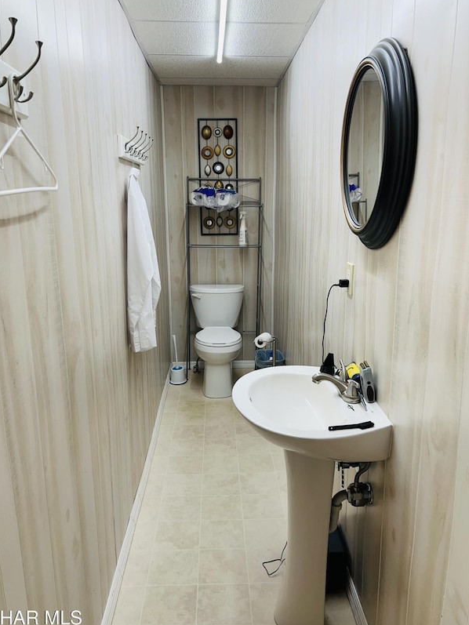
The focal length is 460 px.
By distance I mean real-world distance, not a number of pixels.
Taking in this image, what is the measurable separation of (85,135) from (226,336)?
2284mm

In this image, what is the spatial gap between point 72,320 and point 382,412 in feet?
3.25

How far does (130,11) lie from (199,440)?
245 cm

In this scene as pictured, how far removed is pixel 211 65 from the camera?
3128 millimetres

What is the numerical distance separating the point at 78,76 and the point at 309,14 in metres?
1.40

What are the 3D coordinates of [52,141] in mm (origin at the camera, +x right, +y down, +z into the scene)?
(-484, -454, 1229)

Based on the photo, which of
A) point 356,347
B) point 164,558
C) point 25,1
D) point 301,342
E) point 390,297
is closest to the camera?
point 25,1

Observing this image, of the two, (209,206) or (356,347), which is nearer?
(356,347)

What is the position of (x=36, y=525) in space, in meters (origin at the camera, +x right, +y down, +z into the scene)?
(-0.46, 0.49, 1.07)

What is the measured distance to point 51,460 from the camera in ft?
3.84

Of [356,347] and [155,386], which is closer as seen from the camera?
[356,347]

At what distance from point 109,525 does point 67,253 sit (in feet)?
3.53

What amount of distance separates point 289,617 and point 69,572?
841 millimetres

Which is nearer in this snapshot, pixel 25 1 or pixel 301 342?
pixel 25 1

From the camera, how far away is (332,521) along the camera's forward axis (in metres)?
1.65

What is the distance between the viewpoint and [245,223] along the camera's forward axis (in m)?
3.85

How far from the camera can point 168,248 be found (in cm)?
396

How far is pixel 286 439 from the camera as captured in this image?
4.47 feet

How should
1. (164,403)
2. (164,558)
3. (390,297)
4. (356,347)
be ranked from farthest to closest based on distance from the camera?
(164,403)
(164,558)
(356,347)
(390,297)

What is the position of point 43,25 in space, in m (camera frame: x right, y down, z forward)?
(-0.48, -0.73, 1.18)

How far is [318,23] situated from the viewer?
2246 millimetres

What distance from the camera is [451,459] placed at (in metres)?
1.01

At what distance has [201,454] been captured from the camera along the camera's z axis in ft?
9.39
